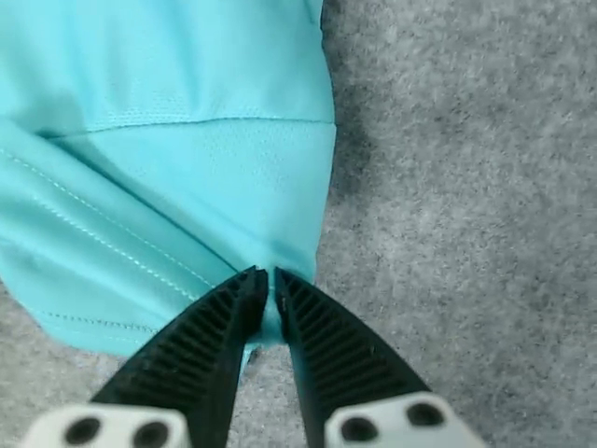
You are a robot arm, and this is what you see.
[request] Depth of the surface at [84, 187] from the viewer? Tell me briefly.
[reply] The scene depth at the surface at [84, 187] is 154 mm.
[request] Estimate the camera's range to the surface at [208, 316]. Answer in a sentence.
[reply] The estimated depth of the surface at [208, 316] from the camera is 110 mm.
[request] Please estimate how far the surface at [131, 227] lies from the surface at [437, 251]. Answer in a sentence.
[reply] The straight-line distance between the surface at [131, 227] and the surface at [437, 251] is 117 mm.
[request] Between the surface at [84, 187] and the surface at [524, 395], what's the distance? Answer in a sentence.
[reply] Measured in 3D, the distance from the surface at [84, 187] to the surface at [524, 395] is 205 mm.
